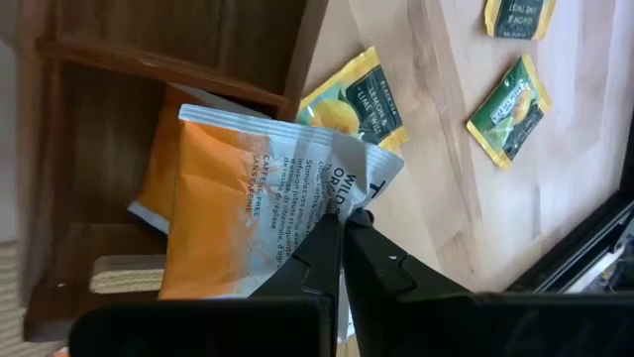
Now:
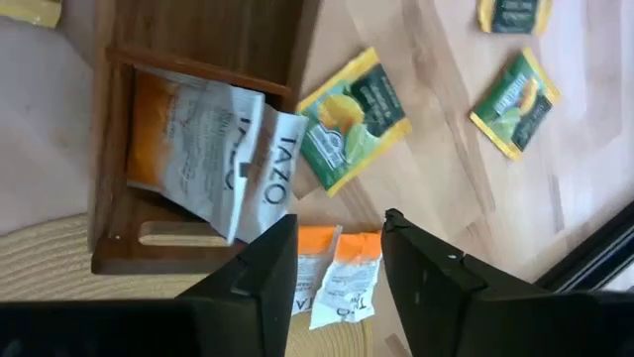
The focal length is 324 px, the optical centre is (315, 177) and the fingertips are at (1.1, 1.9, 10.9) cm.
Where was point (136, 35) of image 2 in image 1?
[85, 18]
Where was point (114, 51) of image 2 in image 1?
[48, 45]
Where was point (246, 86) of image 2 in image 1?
[228, 95]
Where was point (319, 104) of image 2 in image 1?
[311, 110]
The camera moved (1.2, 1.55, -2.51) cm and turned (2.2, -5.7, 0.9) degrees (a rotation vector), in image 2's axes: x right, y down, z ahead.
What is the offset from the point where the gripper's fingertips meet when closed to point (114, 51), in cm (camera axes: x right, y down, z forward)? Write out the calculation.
Same point in image 1: (48, 45)
Lens distortion: small
Corrected for the turn = (48, 45) rotated by (-2.2, 5.7, -0.9) degrees = (100, 72)
Shift in y = 72 − 51 = 21 px
Pixels from centre = 72 − 177 = -105 px
Depth = (focal length × move down − pixels from centre × move ahead) ÷ shift = (324 × 1.55 − (-105) × (-2.51)) ÷ 21 = (502.2 − 263.55) ÷ 21 = 238.65 ÷ 21 = 11.4 cm
Right of the camera = (x − centre x) × depth ÷ focal length = (114 − 315) × 11.4 ÷ 324 = -7.1 cm
Down from the camera = (y − centre y) × depth ÷ focal length = (51 − 177) × 11.4 ÷ 324 = -4.4 cm
Offset = (right, down, depth) − fingertips = (-7.1, -4.4, 11.4) − (1.1, 1.9, 10.9) = (-8.2, -6.3, 0.5) cm
Would the fingertips close on that exact spot? no
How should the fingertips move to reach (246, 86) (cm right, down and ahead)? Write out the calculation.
Same point in image 1: (228, 95)
Lens distortion: small
Corrected for the turn = (228, 95) rotated by (-2.2, 5.7, -0.9) degrees = (261, 111)
Shift in y = 111 − 86 = 25 px
Pixels from centre = 111 − 177 = -66 px
Depth = (focal length × move down − pixels from centre × move ahead) ÷ shift = (324 × 1.55 − (-66) × (-2.51)) ÷ 25 = (502.2 − 165.66) ÷ 25 = 336.54 ÷ 25 = 13.5 cm
Right of the camera = (x − centre x) × depth ÷ focal length = (246 − 315) × 13.5 ÷ 324 = -2.9 cm
Down from the camera = (y − centre y) × depth ÷ focal length = (86 − 177) × 13.5 ÷ 324 = -3.8 cm
Offset = (right, down, depth) − fingertips = (-2.9, -3.8, 13.5) − (1.1, 1.9, 10.9) = (-4.0, -5.7, 2.6) cm
Would the fingertips close on that exact spot? no
